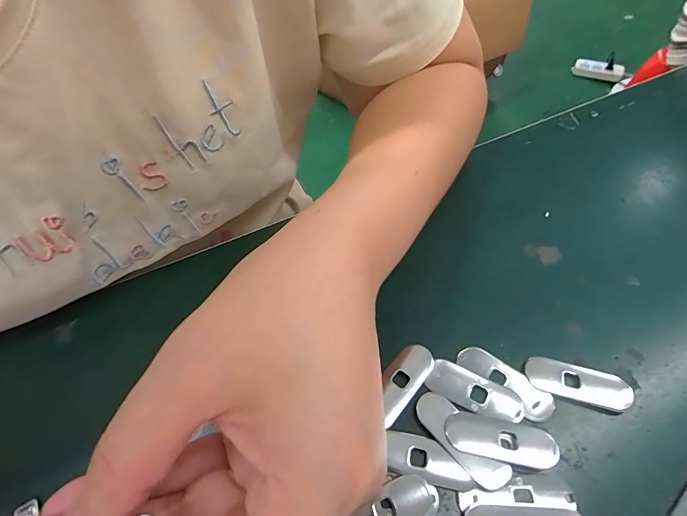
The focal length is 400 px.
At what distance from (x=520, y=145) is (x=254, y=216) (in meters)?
0.21

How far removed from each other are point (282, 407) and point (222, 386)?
0.02 meters

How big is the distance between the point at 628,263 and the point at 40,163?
316 mm

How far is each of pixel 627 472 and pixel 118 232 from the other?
0.926 feet

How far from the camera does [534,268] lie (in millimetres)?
249

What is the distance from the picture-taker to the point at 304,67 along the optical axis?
23.6cm

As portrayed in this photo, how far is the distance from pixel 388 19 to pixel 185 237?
0.567ft

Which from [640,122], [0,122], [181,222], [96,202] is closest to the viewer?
[0,122]

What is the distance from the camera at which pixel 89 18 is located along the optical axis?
6.25 inches

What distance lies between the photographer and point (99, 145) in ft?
0.62

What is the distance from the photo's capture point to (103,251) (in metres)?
0.22

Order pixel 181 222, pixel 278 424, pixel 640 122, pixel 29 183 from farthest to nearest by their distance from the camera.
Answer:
pixel 640 122
pixel 181 222
pixel 29 183
pixel 278 424

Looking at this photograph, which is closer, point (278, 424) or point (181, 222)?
point (278, 424)

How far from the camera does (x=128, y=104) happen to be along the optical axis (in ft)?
0.60

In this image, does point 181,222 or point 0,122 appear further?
point 181,222

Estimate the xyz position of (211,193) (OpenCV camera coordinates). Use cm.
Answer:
(-7.6, -3.7, 23.0)

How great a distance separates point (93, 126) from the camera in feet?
0.60

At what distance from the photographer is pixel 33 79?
149mm

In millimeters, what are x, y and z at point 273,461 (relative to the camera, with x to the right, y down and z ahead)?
(-16, 46, 91)

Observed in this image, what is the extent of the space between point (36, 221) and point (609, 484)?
29.0 centimetres

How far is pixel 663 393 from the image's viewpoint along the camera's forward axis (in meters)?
0.20

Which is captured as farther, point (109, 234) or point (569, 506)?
point (109, 234)

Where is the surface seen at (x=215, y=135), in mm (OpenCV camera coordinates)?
(-67, -64, 208)
